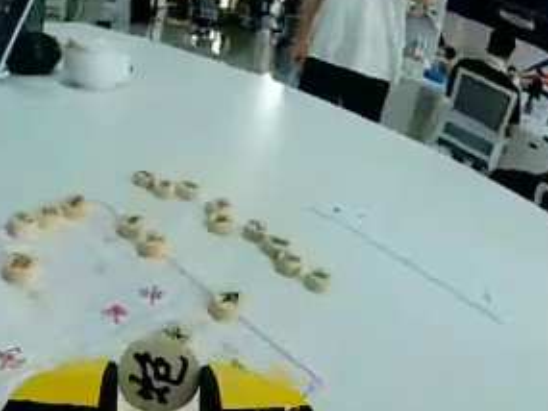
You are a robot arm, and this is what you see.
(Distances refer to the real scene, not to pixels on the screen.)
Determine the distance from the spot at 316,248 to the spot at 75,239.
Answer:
9.8 in
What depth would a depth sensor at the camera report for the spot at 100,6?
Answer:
204.9 in
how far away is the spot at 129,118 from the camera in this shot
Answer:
25.0 in
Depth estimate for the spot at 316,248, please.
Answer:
17.4 in
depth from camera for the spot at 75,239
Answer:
13.2 in
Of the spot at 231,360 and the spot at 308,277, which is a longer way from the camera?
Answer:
The spot at 308,277
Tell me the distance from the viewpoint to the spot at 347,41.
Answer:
60.5 in
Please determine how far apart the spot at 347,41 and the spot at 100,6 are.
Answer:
204.7 in
